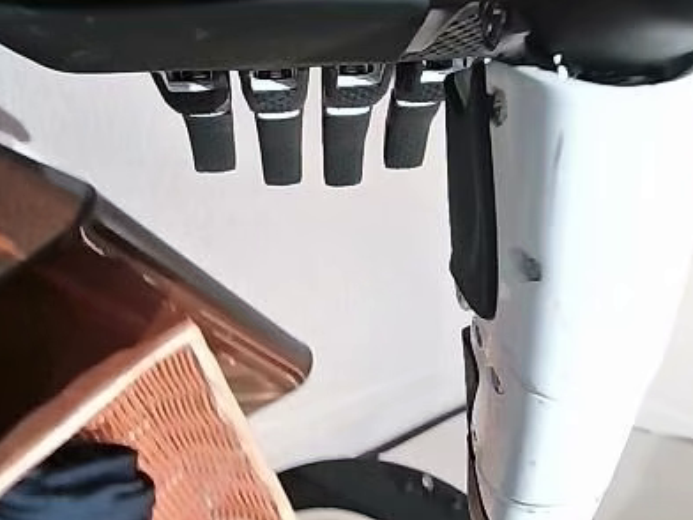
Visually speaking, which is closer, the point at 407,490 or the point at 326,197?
the point at 407,490

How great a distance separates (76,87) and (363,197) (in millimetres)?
566

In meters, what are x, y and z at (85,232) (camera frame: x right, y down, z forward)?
(-0.140, -0.015, 0.299)

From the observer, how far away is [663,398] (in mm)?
1358

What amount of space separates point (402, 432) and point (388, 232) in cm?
50.5

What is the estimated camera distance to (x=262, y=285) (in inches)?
35.12

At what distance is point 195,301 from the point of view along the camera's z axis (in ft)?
1.22

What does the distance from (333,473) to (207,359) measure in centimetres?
29.4

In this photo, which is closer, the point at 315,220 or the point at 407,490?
the point at 407,490

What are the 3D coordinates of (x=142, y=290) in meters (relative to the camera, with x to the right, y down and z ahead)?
(-0.124, 0.019, 0.341)

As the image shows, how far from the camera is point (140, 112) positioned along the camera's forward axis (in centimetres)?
66.0

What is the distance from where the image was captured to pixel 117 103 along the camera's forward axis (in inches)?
24.94

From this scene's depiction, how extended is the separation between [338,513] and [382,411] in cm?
78.1

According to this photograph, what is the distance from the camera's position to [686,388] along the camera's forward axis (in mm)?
1315

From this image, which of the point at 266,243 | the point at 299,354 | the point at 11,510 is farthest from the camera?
the point at 266,243

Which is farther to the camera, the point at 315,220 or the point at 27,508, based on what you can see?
the point at 315,220

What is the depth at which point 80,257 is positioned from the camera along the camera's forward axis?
1.011 ft

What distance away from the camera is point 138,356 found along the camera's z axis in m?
0.30

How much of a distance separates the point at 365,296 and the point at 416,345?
27.5 centimetres

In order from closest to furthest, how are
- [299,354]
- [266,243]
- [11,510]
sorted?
[11,510] → [299,354] → [266,243]

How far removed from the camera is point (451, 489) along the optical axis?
0.57m

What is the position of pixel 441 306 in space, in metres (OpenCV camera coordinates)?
(0.226, 0.112, 1.400)

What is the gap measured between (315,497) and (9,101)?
490 millimetres
